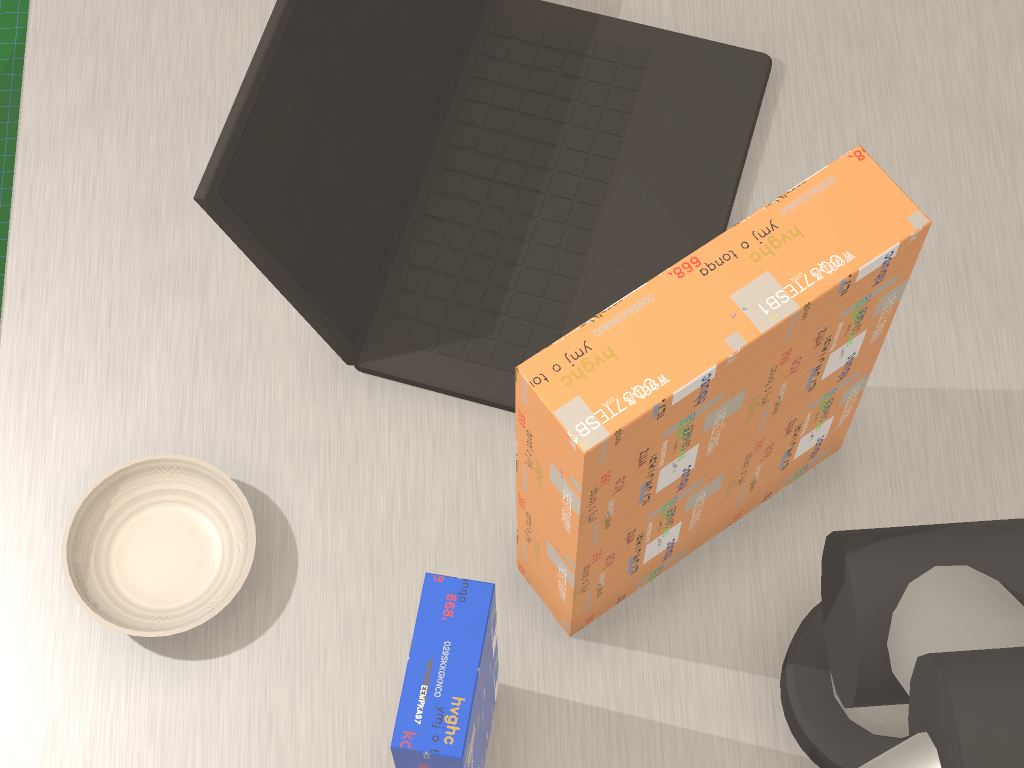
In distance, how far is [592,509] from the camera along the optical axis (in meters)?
0.93

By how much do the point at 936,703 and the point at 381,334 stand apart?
0.52 metres

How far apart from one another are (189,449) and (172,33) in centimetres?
32.0

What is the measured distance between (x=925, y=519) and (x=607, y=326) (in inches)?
13.97

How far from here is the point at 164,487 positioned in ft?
3.74

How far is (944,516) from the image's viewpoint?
1.14 metres

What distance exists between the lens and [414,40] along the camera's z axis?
1208mm

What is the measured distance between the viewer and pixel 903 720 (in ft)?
3.32

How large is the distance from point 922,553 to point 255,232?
42.2 centimetres

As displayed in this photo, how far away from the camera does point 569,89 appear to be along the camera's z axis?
125.9 centimetres

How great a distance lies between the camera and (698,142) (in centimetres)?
124.1

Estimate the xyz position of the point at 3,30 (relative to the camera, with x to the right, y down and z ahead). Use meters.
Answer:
(-0.657, -0.456, 2.371)

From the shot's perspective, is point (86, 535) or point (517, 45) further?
point (517, 45)

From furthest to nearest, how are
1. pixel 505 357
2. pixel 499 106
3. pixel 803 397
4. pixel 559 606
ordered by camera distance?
pixel 499 106 → pixel 505 357 → pixel 559 606 → pixel 803 397

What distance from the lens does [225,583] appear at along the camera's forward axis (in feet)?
3.65

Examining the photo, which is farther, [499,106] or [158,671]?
[499,106]

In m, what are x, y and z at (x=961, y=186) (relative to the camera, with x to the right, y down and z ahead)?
(0.303, -0.133, 1.240)

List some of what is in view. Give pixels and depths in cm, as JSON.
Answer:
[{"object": "box", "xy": [706, 387], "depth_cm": 88.4}, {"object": "laptop", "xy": [474, 174], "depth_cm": 123.0}]
